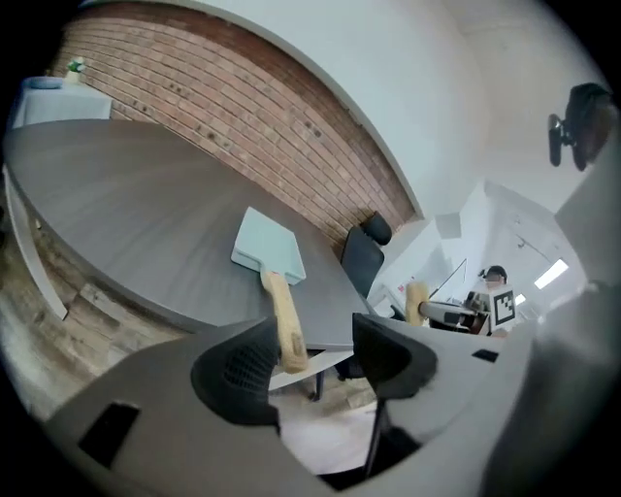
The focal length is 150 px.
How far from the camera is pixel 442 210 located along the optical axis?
990 millimetres

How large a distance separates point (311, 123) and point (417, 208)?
3.345 ft

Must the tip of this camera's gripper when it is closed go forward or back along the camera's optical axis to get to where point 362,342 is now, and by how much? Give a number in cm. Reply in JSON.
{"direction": "back", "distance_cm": 3.4}

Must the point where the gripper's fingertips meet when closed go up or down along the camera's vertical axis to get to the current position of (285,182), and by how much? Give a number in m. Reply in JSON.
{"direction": "up", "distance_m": 0.418}

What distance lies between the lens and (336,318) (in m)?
0.334

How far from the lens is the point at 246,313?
189 millimetres

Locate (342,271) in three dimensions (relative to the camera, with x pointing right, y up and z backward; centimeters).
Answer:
(13.3, -11.8, -65.8)

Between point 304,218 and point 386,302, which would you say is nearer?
point 304,218

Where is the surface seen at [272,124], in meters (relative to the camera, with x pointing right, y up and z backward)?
(-0.212, 0.626, -0.615)

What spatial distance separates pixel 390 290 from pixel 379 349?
4.524ft

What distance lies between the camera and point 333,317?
32.9 cm

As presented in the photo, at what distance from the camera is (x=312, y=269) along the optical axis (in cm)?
46.1

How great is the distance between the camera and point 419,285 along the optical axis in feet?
0.786

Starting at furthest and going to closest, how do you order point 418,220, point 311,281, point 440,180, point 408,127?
point 418,220
point 440,180
point 408,127
point 311,281

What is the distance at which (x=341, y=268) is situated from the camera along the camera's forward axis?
674 millimetres

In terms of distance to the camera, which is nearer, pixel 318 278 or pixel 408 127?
pixel 318 278

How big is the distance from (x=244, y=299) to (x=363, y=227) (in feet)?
3.214

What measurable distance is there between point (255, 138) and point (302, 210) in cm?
49.5

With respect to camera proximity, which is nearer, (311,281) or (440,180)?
(311,281)

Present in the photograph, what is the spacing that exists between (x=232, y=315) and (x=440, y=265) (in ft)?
6.977

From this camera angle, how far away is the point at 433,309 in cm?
20.9

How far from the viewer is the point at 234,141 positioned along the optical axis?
607 mm

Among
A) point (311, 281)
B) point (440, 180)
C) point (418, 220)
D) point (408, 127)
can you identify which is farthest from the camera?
point (418, 220)

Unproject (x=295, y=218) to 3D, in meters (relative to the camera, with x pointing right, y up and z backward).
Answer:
(-0.095, 0.145, -0.777)

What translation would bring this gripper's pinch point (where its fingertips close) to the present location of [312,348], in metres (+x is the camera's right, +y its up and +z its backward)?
(-0.008, -0.137, -0.127)

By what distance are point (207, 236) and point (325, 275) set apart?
0.371 meters

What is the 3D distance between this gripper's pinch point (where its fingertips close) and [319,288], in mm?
295
